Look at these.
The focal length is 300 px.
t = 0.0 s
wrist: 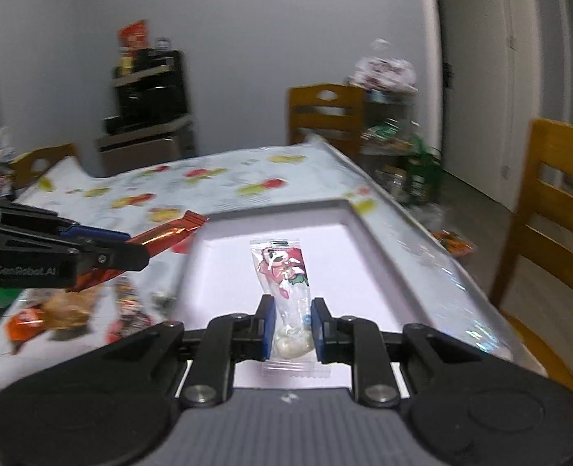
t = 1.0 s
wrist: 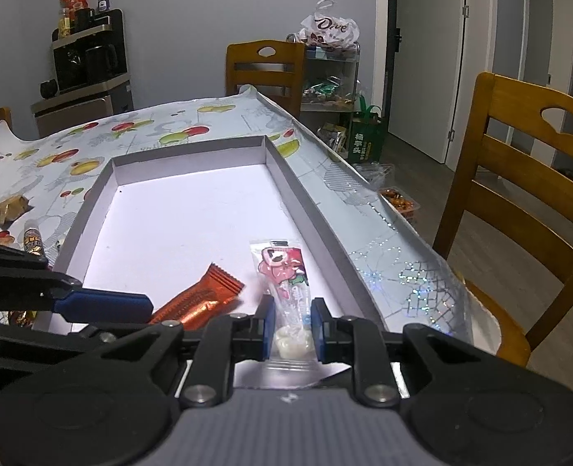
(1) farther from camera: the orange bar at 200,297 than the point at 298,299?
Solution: yes
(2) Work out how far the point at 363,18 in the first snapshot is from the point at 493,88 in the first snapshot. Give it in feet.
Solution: 4.4
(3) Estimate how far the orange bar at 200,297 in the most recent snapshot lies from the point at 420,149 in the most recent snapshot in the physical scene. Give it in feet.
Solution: 9.1
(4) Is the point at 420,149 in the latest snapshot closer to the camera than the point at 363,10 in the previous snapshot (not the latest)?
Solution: no
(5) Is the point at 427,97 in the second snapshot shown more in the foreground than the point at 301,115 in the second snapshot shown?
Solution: no
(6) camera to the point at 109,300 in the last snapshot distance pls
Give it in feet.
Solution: 0.4
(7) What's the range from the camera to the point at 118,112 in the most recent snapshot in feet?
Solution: 3.8
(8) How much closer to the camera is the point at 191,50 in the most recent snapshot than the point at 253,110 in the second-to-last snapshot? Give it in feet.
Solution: 0.8
